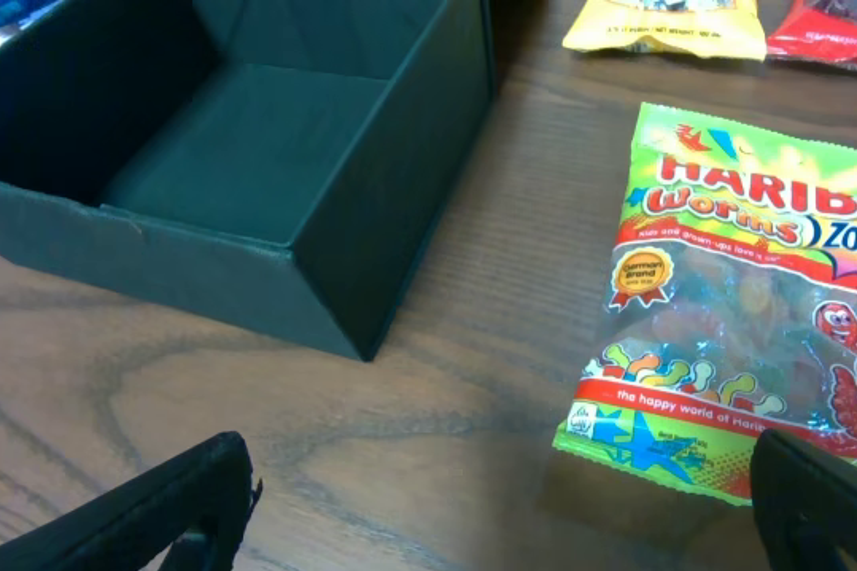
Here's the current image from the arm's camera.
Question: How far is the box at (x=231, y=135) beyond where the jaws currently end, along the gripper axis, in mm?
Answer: About 243 millimetres along the axis.

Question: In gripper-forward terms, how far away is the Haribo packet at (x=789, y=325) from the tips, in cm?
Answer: That'd be 10 centimetres.

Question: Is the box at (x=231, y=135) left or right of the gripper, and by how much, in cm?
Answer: Close to 16 centimetres to the left.

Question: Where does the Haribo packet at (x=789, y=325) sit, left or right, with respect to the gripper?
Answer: Right, that's it.

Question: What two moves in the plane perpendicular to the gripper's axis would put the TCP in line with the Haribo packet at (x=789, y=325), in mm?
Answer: You'd move 112 millimetres to the right and 24 millimetres down.

